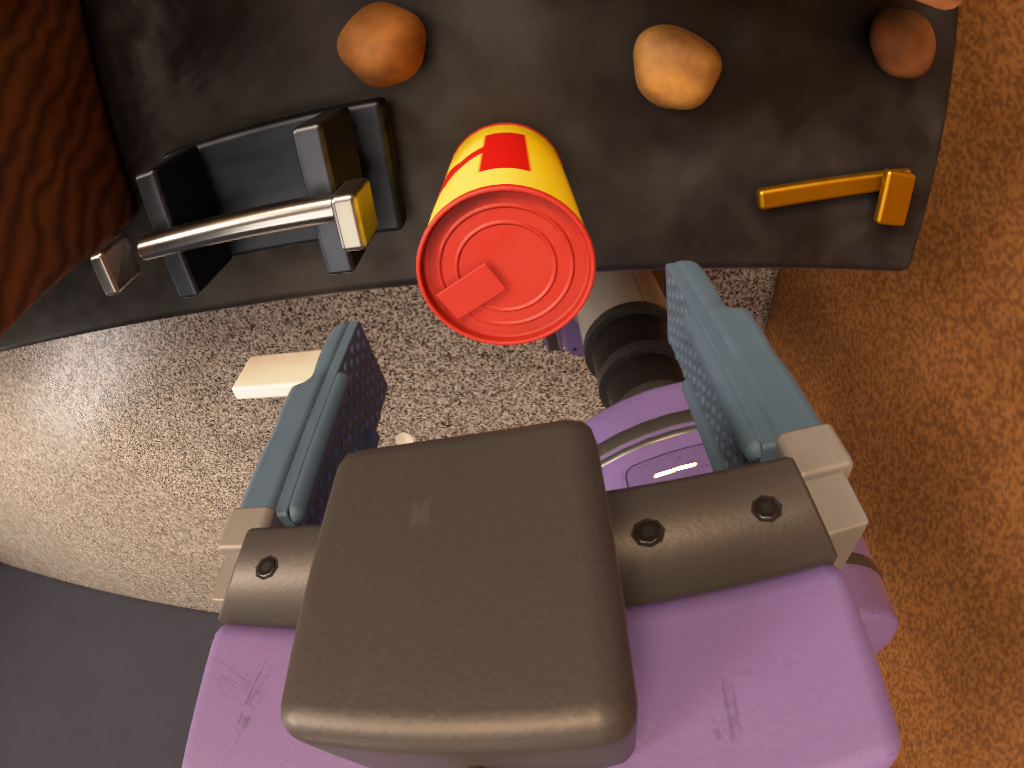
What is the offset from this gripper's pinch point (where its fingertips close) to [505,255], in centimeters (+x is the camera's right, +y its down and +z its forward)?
(-0.4, -3.0, 2.8)

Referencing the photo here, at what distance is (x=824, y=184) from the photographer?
0.268m

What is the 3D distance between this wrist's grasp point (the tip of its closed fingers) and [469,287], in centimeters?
4.3

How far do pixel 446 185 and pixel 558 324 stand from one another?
7.7 cm

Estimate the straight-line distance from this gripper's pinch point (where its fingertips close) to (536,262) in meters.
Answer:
0.042

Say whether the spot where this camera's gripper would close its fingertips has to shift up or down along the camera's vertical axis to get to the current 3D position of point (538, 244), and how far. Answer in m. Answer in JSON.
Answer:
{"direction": "up", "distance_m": 0.034}

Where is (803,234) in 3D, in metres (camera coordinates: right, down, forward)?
(0.201, -0.103, 0.300)

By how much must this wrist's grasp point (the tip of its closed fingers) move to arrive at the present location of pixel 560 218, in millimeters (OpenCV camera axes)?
(16, -42, 19)

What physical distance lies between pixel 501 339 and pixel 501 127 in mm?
128

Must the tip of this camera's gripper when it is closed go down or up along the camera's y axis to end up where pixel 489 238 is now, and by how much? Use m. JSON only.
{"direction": "up", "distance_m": 0.036}

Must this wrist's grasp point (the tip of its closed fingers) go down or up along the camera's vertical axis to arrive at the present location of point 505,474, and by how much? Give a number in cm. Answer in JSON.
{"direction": "down", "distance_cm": 2.7}

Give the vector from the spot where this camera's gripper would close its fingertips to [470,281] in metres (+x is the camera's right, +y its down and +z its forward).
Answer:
(-0.017, -0.021, 0.033)

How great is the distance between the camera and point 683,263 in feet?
0.457

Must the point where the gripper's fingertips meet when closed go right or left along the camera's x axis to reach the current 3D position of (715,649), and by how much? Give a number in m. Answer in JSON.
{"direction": "right", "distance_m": 0.023}

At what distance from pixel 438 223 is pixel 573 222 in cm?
4.9

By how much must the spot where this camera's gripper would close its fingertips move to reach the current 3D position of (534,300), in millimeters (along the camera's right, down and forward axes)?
(7, -15, 41)

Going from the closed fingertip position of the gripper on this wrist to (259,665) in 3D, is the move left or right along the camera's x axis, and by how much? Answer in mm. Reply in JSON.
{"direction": "left", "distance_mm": 38}

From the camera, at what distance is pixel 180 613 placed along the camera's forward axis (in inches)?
115.11

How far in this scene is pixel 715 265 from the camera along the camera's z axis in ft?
1.049

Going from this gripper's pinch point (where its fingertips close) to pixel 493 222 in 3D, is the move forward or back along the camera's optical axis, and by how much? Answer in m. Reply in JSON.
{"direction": "forward", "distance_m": 0.019}
